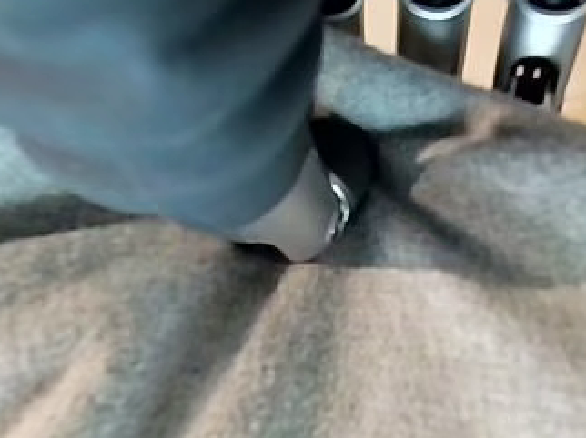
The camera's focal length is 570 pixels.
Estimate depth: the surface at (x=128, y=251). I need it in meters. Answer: Maybe 0.093 m.
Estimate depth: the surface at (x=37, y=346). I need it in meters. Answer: Maybe 0.083 m.
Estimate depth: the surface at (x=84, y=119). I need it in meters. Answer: Maybe 0.061 m.
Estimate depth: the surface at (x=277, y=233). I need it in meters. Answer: Maybe 0.087 m.
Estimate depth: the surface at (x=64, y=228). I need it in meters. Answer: Maybe 0.092 m.
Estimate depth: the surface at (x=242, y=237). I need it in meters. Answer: Maybe 0.085 m.
